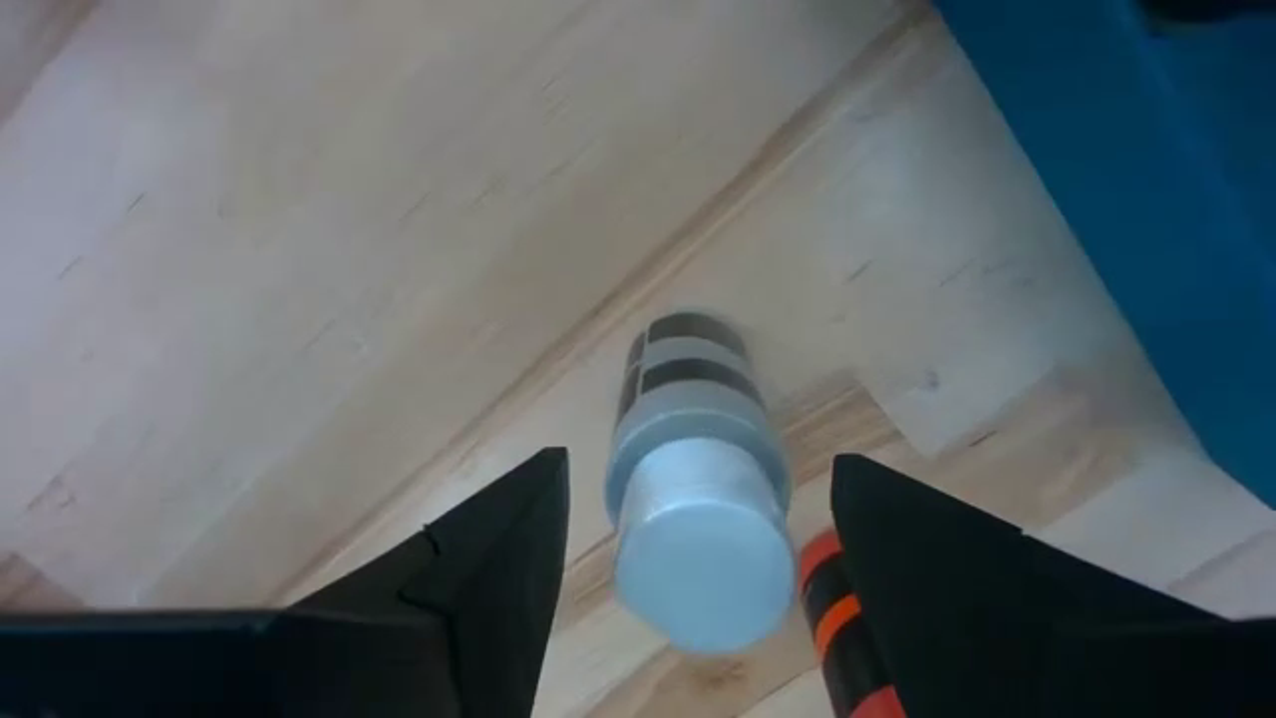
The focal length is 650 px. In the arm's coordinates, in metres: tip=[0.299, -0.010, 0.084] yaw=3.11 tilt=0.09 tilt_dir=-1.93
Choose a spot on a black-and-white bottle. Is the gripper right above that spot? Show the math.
Black-and-white bottle: at (694, 479)
Going straight down, the gripper lands at: (703, 477)
Error right in the picture ≈ -0.003 m
Error up in the picture ≈ 0.007 m
Picture right, in the arm's axes = (cos(yaw), sin(yaw)) = (cos(3.11), sin(3.11)) = (-1.000, 0.032)
Picture up, in the arm's axes = (-sin(yaw), cos(yaw)) = (-0.032, -1.000)
Move = error right * picture right + error up * picture up = -0.003 * (-1.000, 0.032) + 0.007 * (-0.032, -1.000) = (0.003, -0.007) m
Goal = tip + move = (0.299, -0.010) + (0.003, -0.007) = (0.302, -0.017) m
Length of the move = sqrt(0.003^2 + (-0.007)^2) = 0.008 m
Lined up (within 0.02 m)? 0.008 < 0.02, so yes
